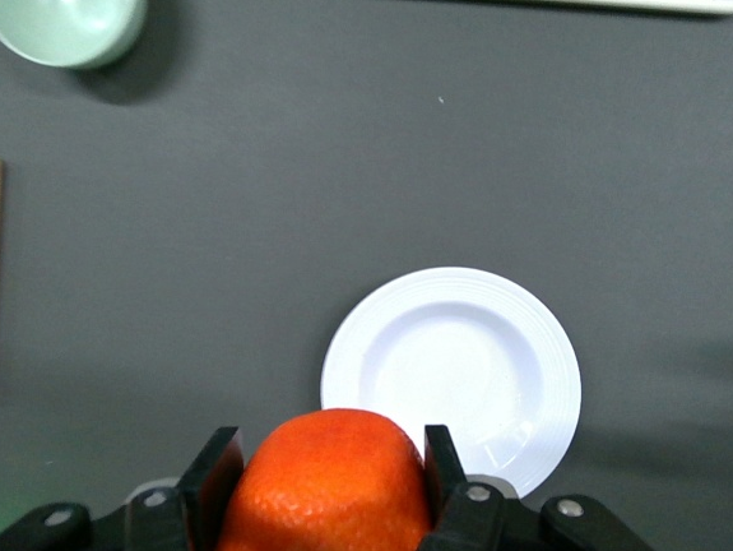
the point at [579, 450] to the point at [682, 80] dist (meters): 0.33
the point at [347, 546] or the point at [102, 240] in front: point at [347, 546]
the point at [46, 435] range from camera (meters): 0.48
depth reading for the point at [682, 80] (meters): 0.42
